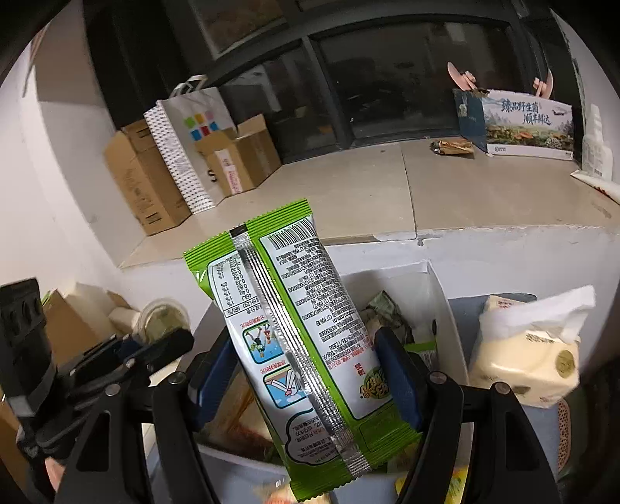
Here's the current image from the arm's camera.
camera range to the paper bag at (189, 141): 590 millimeters
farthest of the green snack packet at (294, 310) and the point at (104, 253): the point at (104, 253)
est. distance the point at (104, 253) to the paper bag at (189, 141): 505 millimeters
